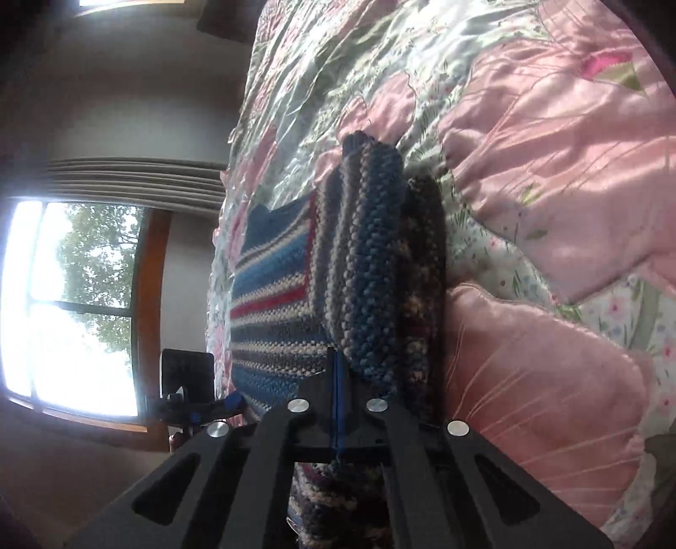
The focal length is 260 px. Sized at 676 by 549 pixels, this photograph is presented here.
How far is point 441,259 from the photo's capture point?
11.8 cm

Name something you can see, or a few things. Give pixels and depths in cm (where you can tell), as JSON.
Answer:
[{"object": "sweater", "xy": [371, 262], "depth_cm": 11.1}, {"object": "window", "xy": [75, 317]}]

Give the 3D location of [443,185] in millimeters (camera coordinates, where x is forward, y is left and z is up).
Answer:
(122, -56, 55)

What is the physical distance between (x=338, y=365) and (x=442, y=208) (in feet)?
0.305

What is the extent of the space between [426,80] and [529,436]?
0.220 metres

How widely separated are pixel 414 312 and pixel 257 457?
85 mm

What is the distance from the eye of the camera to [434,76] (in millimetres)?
128

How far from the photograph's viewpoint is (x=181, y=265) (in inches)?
52.63

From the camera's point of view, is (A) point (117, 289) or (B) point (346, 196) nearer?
(B) point (346, 196)

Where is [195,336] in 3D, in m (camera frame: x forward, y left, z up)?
(1.365, 0.841, -0.287)

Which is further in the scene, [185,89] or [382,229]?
[185,89]

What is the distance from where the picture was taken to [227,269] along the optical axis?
68.1 centimetres

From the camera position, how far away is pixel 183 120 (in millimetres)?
1240

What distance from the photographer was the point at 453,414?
10.1 cm

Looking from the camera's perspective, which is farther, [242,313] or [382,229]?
[242,313]

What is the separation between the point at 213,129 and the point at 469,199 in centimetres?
181.8

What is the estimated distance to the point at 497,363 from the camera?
0.084 meters

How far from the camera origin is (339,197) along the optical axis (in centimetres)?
14.2
